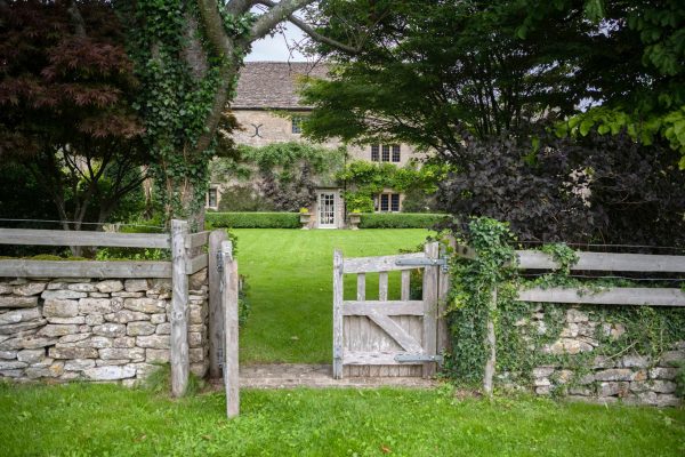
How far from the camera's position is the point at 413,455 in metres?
4.22

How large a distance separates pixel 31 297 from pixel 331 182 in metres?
24.7

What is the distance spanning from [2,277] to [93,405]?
1711 mm

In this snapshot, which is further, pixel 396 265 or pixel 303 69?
pixel 303 69

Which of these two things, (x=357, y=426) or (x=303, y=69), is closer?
(x=357, y=426)

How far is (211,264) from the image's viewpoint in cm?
614

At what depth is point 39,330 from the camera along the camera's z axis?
5.43m

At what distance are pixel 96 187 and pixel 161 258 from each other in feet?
13.2

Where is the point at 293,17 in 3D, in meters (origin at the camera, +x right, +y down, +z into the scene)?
(-0.74, -3.20, 7.61)

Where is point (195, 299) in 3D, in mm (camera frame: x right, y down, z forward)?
(-1703, 828, 5816)

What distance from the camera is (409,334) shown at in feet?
20.0

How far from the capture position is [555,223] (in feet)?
19.2

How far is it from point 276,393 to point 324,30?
264 inches

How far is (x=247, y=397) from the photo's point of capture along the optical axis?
17.6 ft

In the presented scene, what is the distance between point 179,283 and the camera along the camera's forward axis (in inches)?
213

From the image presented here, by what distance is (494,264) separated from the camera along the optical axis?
5473 mm

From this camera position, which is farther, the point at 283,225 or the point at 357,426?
the point at 283,225

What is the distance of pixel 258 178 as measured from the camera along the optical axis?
29.7 metres

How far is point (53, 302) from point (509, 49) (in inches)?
298

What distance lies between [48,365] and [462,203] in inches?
199

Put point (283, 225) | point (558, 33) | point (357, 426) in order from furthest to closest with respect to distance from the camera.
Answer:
point (283, 225), point (558, 33), point (357, 426)

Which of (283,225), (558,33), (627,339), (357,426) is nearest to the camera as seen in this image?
(357,426)

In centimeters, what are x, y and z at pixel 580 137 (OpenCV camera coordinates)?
(304, -116, 641)
